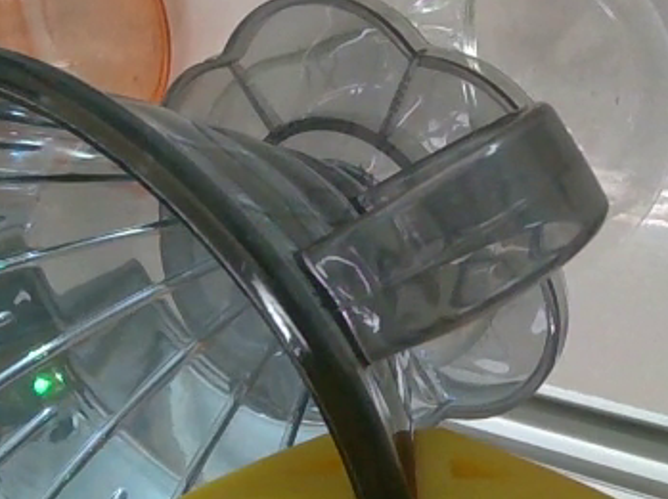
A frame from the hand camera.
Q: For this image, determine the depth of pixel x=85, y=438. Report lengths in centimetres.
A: 15.1 cm.
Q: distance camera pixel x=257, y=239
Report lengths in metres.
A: 0.071 m.
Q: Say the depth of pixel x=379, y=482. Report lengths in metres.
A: 0.073 m.
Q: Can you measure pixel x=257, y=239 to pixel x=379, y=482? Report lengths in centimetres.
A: 2.6 cm.
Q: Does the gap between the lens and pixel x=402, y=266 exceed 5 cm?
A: Yes.
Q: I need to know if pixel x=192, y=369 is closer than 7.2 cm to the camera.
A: No.
